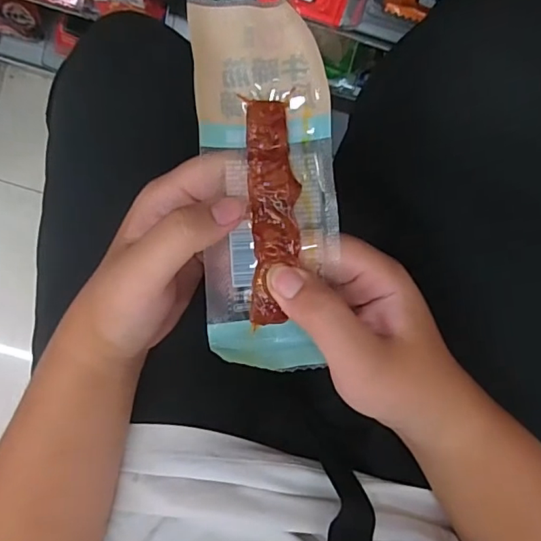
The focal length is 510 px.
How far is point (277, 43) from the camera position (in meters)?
0.25

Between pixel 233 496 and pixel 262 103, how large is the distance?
232 mm

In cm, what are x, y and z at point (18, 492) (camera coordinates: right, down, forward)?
(-13.5, 11.9, 26.9)

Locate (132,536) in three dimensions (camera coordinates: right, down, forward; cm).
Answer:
(-8.8, 16.9, 32.2)

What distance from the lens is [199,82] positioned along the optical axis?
9.45 inches

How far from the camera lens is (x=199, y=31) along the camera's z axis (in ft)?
0.78

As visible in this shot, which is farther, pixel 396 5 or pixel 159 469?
pixel 396 5

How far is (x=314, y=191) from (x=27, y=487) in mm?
217

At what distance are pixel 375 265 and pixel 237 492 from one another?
169 mm

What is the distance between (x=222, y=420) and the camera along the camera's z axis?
0.34 m

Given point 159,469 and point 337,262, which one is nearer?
point 337,262

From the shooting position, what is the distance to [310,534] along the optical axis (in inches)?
11.74

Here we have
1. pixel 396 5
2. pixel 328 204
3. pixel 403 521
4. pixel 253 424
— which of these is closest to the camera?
pixel 328 204

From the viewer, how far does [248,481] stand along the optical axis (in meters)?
0.31

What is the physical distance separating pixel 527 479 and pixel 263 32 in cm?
26.4

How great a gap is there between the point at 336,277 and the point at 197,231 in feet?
0.24

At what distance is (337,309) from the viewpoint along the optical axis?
0.760ft

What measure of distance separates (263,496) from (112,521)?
0.10m

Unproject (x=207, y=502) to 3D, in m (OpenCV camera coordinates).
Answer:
(-0.040, 0.145, 0.317)

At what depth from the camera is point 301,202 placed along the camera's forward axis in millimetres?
252

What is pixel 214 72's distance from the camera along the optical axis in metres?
0.24

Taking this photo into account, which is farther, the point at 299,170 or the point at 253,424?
the point at 253,424

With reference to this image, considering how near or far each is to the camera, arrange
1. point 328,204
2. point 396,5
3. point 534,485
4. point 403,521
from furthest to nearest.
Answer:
point 396,5
point 403,521
point 534,485
point 328,204
